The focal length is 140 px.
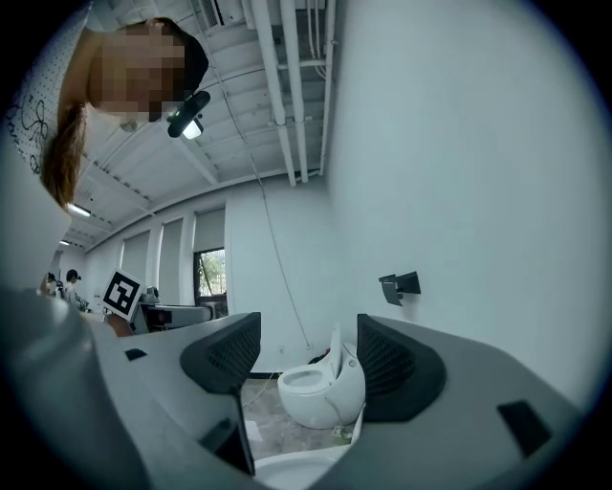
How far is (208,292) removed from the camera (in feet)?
6.488

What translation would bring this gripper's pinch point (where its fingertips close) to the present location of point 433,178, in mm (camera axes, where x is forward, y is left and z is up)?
(249, -424, 264)

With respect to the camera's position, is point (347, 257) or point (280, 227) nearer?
point (347, 257)

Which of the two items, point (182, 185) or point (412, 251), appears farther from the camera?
point (182, 185)

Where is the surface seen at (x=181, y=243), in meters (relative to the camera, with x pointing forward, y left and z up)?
(1.867, 1.959, -0.003)

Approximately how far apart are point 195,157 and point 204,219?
1123 millimetres

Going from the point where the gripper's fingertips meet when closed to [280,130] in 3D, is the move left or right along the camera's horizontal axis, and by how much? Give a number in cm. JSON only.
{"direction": "left", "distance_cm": 23.3}

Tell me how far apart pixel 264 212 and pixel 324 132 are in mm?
1254

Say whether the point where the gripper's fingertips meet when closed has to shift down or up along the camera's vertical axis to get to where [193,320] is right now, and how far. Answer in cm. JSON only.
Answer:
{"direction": "down", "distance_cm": 6.2}

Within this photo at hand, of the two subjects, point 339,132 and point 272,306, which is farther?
point 272,306

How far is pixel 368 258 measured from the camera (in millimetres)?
1006

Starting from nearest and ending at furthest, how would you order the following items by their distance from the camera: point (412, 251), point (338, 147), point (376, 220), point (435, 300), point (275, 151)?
point (435, 300) < point (412, 251) < point (376, 220) < point (338, 147) < point (275, 151)

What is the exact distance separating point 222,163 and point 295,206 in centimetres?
126.9

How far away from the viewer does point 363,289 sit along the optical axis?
1173mm

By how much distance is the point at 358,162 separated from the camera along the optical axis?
90.1 centimetres

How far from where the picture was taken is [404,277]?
51.2 cm

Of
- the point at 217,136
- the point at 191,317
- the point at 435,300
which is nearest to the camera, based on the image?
the point at 191,317

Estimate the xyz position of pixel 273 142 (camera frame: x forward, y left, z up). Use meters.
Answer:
(1.653, 0.414, 1.332)

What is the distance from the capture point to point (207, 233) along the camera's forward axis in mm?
2119

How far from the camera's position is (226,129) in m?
1.323

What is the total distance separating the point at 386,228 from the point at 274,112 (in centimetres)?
132.9

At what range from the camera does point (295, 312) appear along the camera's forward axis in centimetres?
157.3

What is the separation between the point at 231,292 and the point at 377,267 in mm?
1673

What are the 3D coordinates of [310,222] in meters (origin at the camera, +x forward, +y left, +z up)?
(1.871, -0.063, 0.273)

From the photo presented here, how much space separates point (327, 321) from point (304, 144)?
1977 mm

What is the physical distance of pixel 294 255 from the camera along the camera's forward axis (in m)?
1.760

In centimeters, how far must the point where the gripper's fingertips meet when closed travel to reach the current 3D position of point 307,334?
170.5
